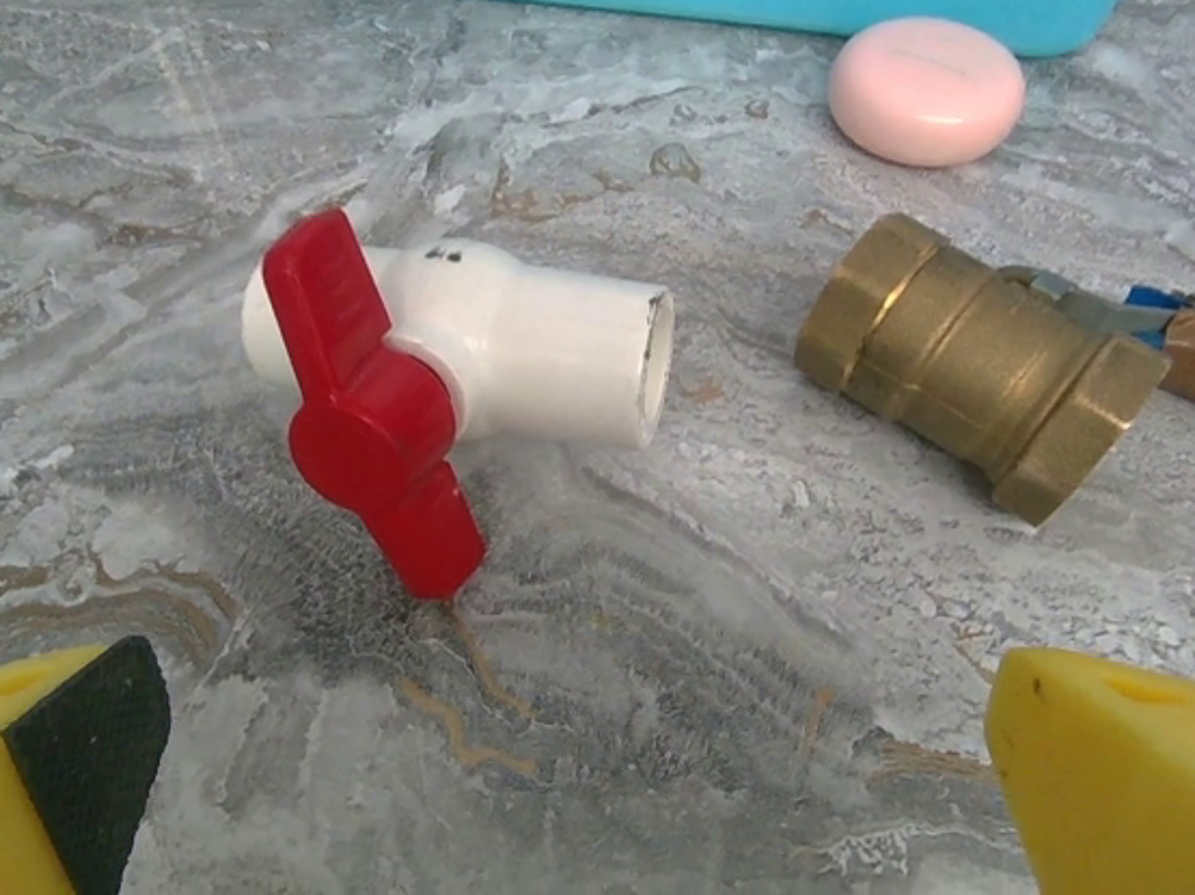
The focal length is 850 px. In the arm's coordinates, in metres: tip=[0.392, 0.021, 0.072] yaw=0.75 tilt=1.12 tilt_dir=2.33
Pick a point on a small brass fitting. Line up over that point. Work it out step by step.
Small brass fitting: pixel (943, 346)
Going straight down, the gripper lands at: (571, 808)
Error right in the picture ≈ 0.068 m
Error up in the picture ≈ 0.070 m
Picture right, in the arm's axes = (cos(yaw), sin(yaw)) = (cos(0.75), sin(0.75)) = (0.732, 0.682)
Picture up, in the arm's axes = (-sin(yaw), cos(yaw)) = (-0.682, 0.732)
Move = error right · picture right + error up · picture up = 0.068 · (0.732, 0.682) + 0.070 · (-0.682, 0.732) = (0.002, 0.098) m
Goal = tip + move = (0.392, 0.021) + (0.002, 0.098) = (0.394, 0.119) m
Distance to move = √(0.002² + 0.098²) = 0.098 m
Lined up before the move (within 0.02 m)? 0.098 ≥ 0.02, so no
